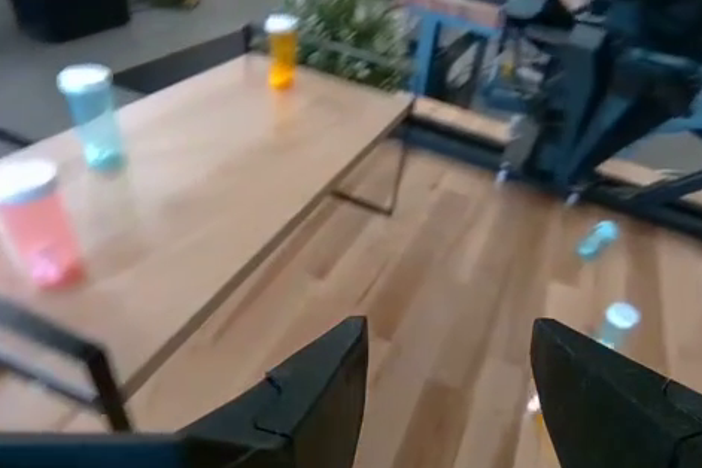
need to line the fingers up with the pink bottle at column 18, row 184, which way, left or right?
That's left.
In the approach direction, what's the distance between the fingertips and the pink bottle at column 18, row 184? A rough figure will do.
11 centimeters.
